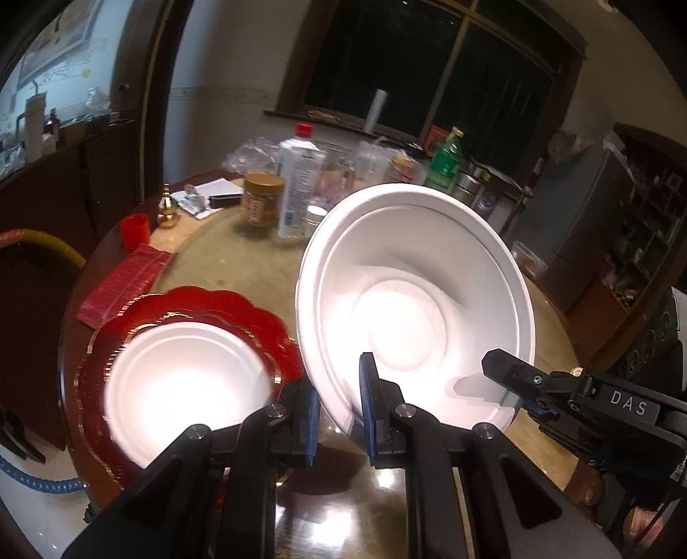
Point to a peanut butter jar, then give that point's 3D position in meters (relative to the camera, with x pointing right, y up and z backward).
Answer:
(263,198), at (-0.127, 0.153, -0.402)

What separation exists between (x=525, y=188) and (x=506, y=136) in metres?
0.424

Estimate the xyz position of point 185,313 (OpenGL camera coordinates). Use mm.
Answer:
(-149, -21, -222)

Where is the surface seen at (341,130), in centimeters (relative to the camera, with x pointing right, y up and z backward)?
(0.6, 97.1, -138.5)

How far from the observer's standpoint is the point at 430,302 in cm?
16.8

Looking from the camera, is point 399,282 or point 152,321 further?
point 152,321

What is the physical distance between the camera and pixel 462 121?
138.3 centimetres

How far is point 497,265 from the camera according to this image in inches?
6.12

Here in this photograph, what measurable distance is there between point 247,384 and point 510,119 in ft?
7.267

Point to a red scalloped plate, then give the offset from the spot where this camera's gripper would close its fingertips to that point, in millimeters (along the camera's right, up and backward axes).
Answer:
[215, 310], offset (-121, 17, -104)

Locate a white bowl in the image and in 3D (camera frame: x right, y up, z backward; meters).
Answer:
(412, 293), at (0.047, -0.001, -0.166)

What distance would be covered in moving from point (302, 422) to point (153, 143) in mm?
1764

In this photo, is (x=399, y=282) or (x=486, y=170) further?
(x=486, y=170)

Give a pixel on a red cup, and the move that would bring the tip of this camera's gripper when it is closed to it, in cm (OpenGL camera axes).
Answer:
(135, 230), offset (-33.5, 13.4, -19.8)

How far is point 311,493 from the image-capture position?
18.7 centimetres

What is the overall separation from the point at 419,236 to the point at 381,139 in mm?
509

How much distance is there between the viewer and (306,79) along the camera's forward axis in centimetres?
121.9

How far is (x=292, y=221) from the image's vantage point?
419 mm

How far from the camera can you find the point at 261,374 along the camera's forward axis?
19.0cm

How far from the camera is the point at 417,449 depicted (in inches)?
2.37

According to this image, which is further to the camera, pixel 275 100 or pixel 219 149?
pixel 219 149
